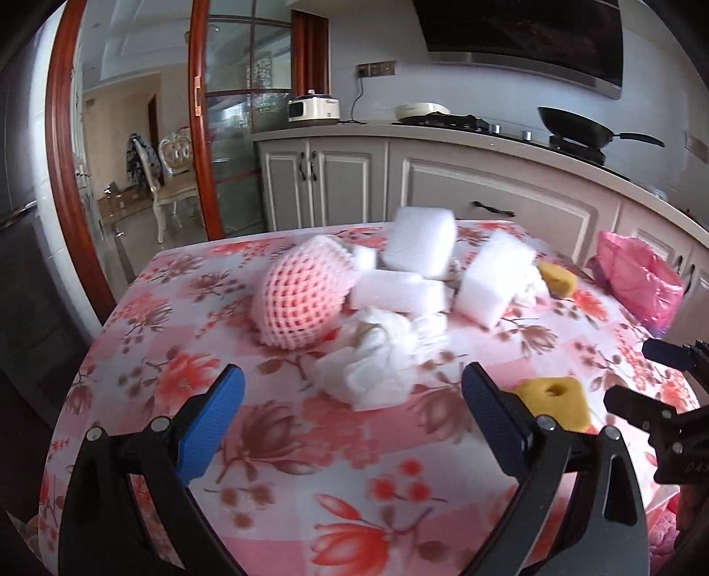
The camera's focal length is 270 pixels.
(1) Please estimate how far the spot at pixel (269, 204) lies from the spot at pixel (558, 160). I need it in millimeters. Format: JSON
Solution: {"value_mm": 1301}
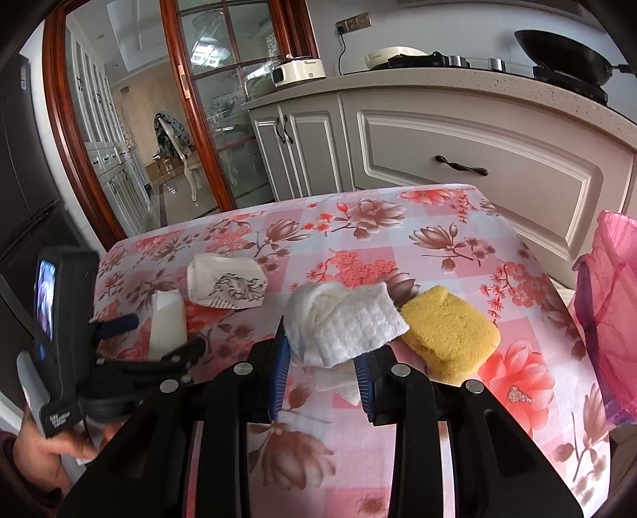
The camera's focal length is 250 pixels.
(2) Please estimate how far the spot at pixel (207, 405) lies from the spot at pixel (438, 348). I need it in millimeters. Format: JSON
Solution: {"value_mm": 128}
